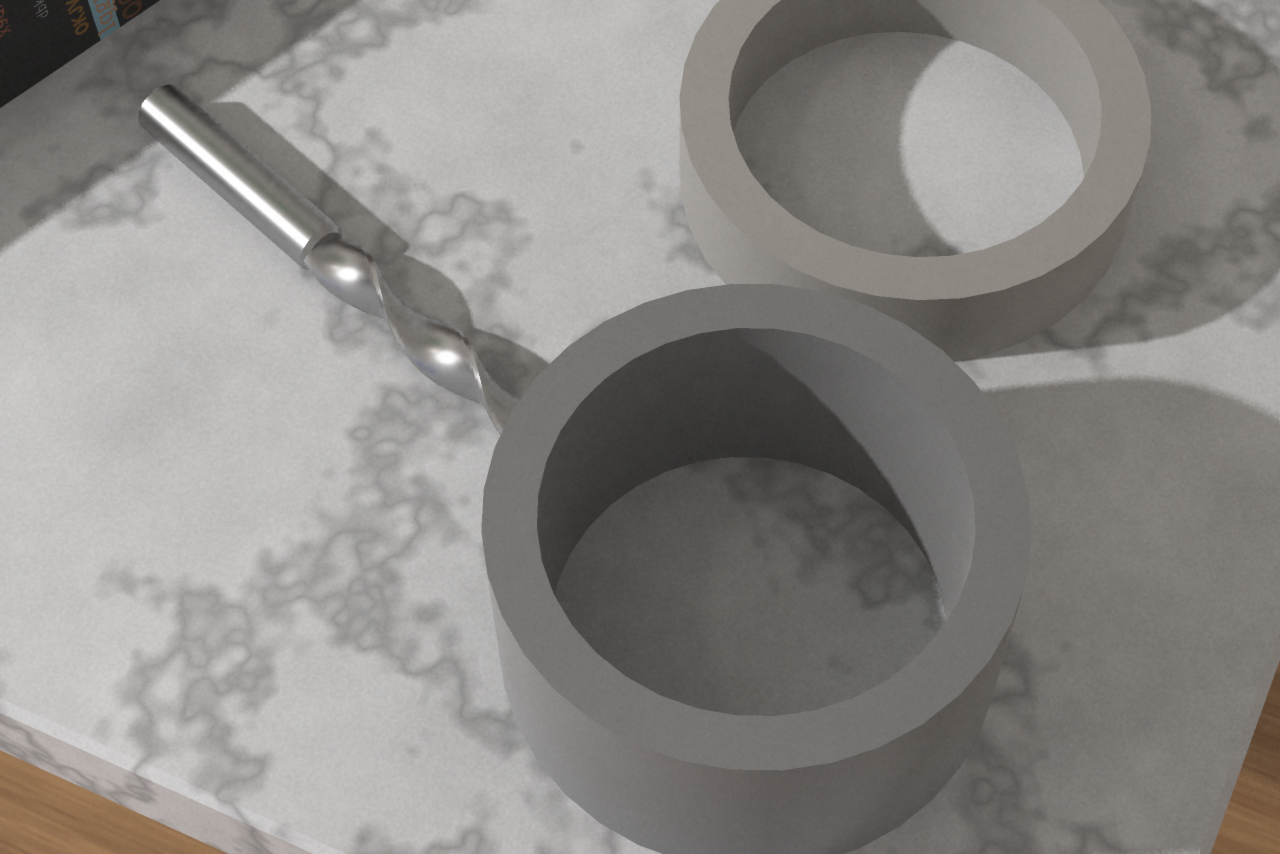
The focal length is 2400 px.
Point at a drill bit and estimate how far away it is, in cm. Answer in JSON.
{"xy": [317, 245], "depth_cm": 49.1}
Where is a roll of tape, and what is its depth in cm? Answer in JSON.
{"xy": [907, 288], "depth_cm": 46.6}
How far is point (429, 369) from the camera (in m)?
0.480
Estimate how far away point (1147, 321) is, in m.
0.490
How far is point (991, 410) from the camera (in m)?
0.425
